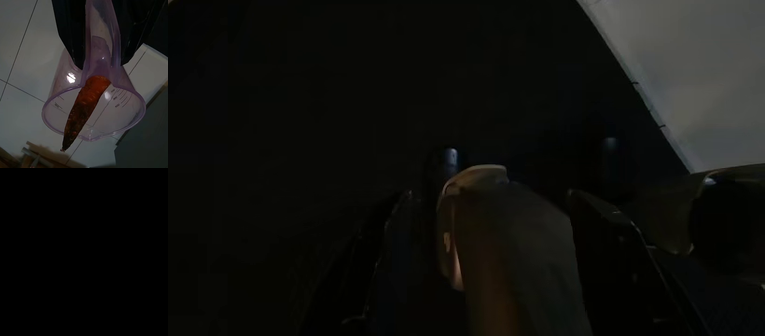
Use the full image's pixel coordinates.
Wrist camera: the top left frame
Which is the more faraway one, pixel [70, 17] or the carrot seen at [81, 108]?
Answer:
The carrot seen at [81, 108]
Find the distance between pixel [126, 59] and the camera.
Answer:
About 8.7 centimetres
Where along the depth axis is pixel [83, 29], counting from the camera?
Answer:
About 6.9 centimetres
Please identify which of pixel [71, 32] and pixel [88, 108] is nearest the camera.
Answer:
Pixel [71, 32]
